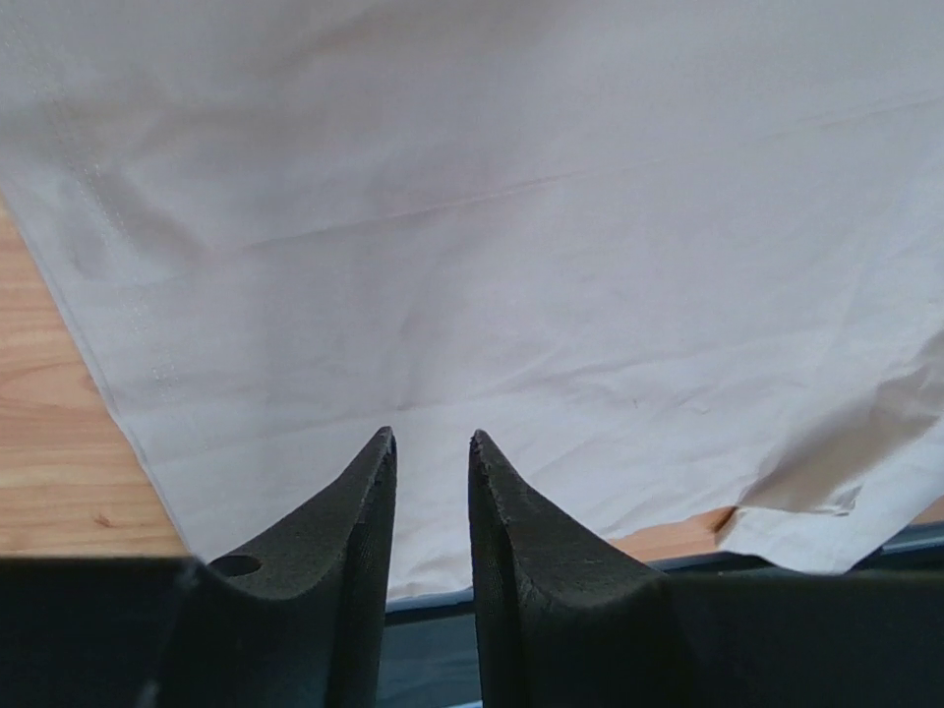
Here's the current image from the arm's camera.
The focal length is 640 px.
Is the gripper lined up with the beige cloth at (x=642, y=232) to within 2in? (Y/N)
N.
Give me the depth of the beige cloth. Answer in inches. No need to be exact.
The depth is 10in.
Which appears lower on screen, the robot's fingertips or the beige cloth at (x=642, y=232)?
In the camera image, the robot's fingertips appear lower than the beige cloth at (x=642, y=232).
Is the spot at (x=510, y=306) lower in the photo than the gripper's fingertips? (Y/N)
N.
